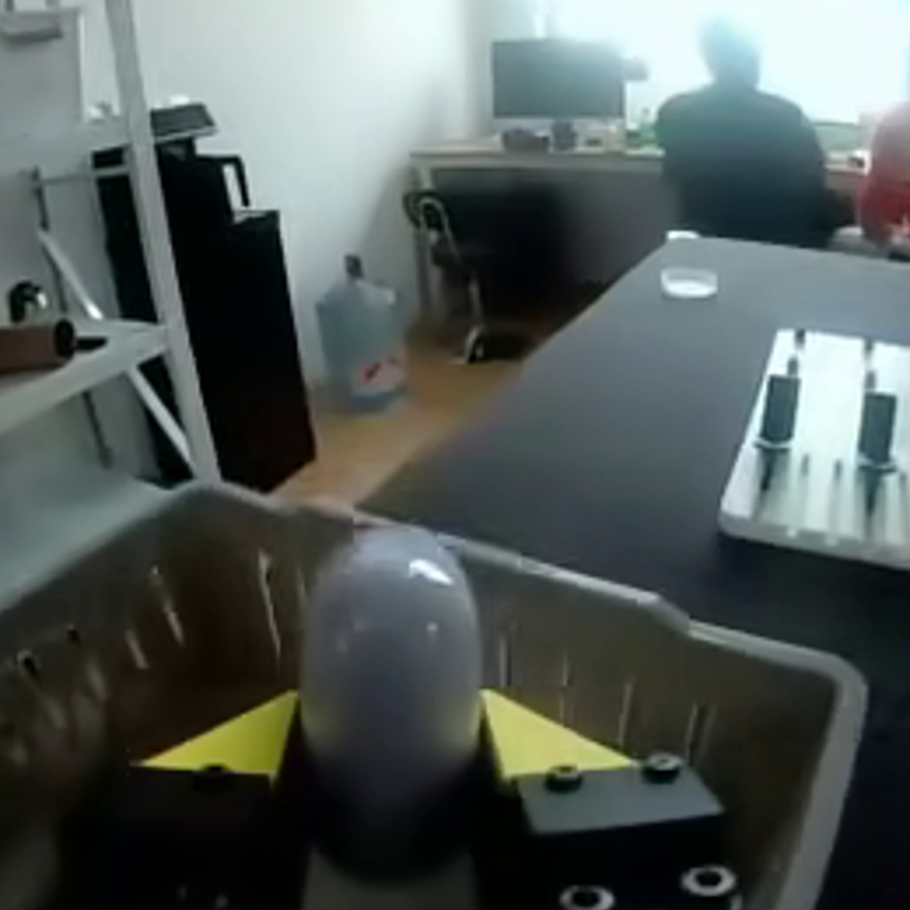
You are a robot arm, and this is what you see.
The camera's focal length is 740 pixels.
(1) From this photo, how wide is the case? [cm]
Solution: 2.5 centimeters
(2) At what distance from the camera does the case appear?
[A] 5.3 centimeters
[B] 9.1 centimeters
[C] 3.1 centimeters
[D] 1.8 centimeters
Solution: B
